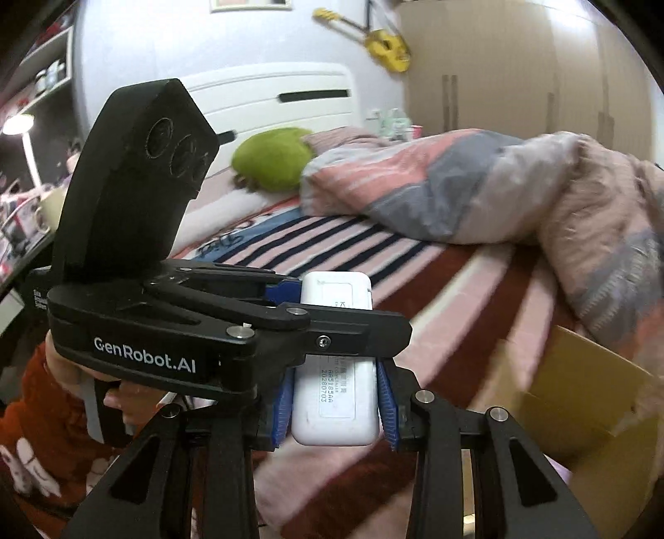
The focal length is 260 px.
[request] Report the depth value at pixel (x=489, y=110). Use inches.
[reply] The estimated depth of pixel (x=489, y=110) from the camera is 51.4 inches.
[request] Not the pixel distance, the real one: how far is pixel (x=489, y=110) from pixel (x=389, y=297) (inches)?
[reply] Pixel (x=489, y=110) and pixel (x=389, y=297) are 75.2 inches apart.
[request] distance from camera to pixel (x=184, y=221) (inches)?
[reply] Pixel (x=184, y=221) is at a depth of 25.9 inches.
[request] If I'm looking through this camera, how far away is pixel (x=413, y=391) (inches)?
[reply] Seen from the camera, pixel (x=413, y=391) lies at a depth of 3.2 inches.
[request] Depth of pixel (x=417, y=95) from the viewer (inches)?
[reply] The z-distance from the camera to pixel (x=417, y=95) is 65.4 inches.
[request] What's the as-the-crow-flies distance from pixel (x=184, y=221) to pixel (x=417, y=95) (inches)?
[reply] Pixel (x=417, y=95) lies at a distance from pixel (x=184, y=221) of about 82.6 inches.
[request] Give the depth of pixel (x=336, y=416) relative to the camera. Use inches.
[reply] Pixel (x=336, y=416) appears at a camera distance of 3.5 inches.
